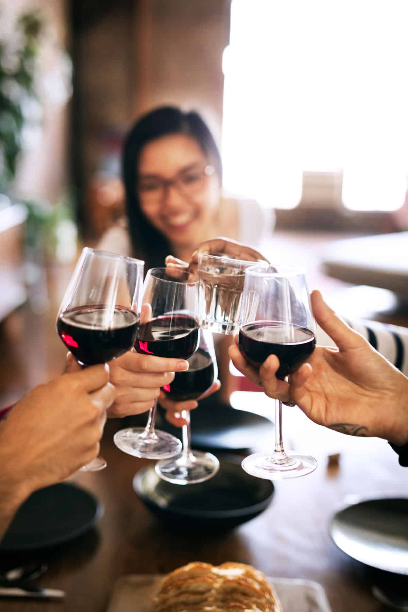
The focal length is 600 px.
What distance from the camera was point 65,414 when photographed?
0.64m

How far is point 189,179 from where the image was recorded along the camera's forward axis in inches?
71.2

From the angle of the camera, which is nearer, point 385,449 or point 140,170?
point 385,449

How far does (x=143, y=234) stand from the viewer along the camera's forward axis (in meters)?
2.06

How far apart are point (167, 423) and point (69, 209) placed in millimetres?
5271

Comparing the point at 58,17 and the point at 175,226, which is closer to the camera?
the point at 175,226

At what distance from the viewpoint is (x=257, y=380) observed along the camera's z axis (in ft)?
2.66

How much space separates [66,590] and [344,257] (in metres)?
2.85

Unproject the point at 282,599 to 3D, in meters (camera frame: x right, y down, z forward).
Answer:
(0.10, 0.39, 0.79)

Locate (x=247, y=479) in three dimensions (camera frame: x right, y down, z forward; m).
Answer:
(0.08, 0.32, 1.09)

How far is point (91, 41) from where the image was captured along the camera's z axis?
711 centimetres

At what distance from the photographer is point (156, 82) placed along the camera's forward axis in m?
6.59

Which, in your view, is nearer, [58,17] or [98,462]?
[98,462]

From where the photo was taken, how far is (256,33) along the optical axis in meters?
6.98

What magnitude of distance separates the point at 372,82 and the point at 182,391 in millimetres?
7990

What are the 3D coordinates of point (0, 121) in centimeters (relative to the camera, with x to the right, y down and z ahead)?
(-133, -120, 392)

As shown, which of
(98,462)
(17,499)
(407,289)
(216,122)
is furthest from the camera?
(216,122)

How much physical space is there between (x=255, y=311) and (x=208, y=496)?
0.48 metres

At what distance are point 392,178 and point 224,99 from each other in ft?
10.7

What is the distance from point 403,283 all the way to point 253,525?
2.36 meters

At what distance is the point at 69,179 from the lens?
7.36m

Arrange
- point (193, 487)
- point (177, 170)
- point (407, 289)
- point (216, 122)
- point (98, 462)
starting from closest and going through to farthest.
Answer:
point (98, 462), point (193, 487), point (177, 170), point (407, 289), point (216, 122)

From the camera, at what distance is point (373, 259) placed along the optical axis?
3.32 m
